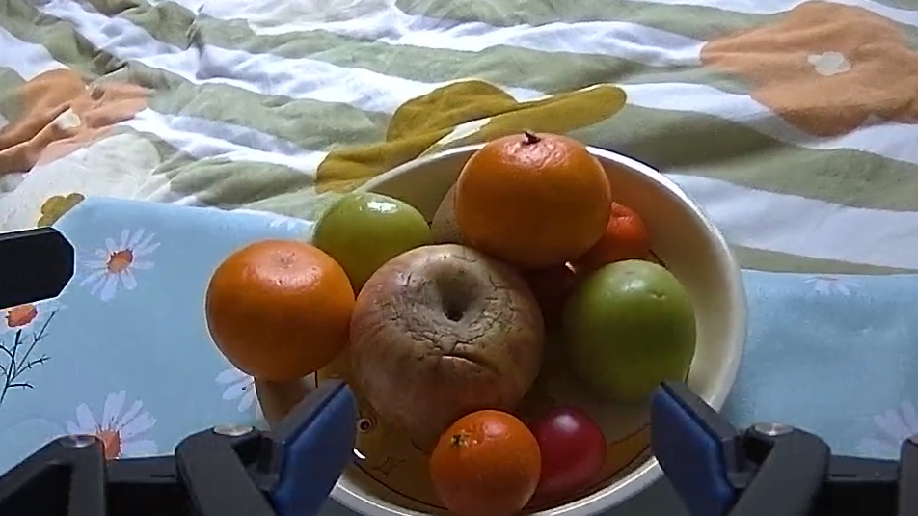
With y measured downward from the top of the image, whose center has the higher y number, the small orange seen at (277, 299) or the tangerine seen at (534, 195)?
the small orange
If this photo were flipped upside down, would the tangerine seen at (534, 195) appear below the small orange seen at (277, 299)?
yes
If a bug swapped left and right in a detector, which object would it wrongly call the left one, the small red tomato seen at (572, 443) or the small orange seen at (277, 299)?
the small red tomato
If someone accidentally deleted half the image and the small orange seen at (277, 299) survived, which half went, left or right?
right
